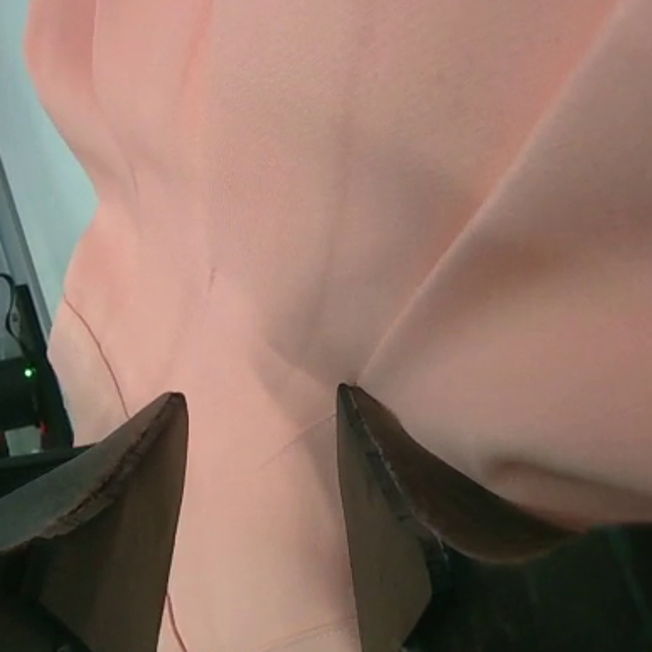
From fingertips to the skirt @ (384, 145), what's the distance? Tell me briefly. The Euclidean distance from the gripper fingertips to the skirt @ (384, 145) is 60 mm.
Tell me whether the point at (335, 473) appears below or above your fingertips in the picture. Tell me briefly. The point at (335, 473) appears below the fingertips in the picture.
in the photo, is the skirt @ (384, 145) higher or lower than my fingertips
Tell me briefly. In the photo, the skirt @ (384, 145) appears higher than the fingertips.
